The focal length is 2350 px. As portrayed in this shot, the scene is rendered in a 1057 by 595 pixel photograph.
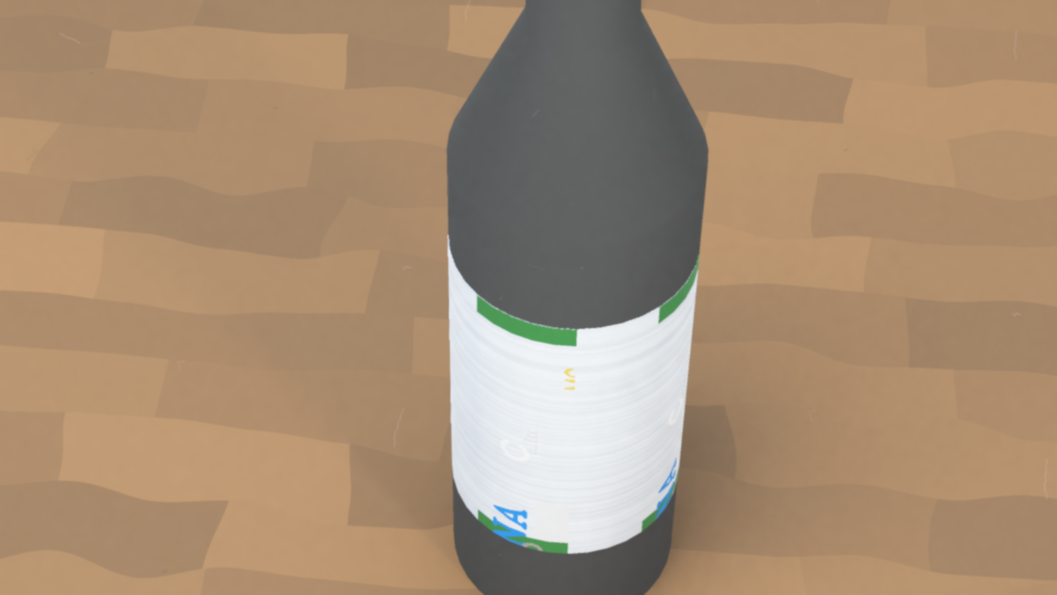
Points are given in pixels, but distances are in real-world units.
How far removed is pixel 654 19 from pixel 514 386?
13.10 inches

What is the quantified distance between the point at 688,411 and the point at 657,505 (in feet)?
0.306

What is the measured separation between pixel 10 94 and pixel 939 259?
0.382 m

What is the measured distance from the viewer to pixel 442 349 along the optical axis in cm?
87.7

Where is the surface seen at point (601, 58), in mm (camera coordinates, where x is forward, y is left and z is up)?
(635, -20, 65)

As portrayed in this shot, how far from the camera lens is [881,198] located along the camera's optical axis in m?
0.933

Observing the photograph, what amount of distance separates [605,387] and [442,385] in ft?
0.554

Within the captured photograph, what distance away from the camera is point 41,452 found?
2.760 ft

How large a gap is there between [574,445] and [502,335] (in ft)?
0.161

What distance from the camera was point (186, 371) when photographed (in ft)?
2.846

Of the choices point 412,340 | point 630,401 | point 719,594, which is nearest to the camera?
point 630,401

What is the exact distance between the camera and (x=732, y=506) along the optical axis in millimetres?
829

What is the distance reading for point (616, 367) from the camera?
2.295 feet

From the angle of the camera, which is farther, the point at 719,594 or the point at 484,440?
the point at 719,594

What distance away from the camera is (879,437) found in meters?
0.851

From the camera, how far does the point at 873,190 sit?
3.069 feet

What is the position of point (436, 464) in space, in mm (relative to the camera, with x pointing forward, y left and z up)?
(840, 33, -60)

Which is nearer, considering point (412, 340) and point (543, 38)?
point (543, 38)

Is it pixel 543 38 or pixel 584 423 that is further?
pixel 584 423

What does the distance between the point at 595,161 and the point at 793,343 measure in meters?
0.253

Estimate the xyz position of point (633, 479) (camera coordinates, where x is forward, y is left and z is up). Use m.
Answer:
(0.746, -0.033, -0.058)

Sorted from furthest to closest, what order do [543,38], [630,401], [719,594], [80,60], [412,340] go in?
[80,60] > [412,340] > [719,594] > [630,401] > [543,38]

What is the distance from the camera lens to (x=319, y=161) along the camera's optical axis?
94.3 centimetres
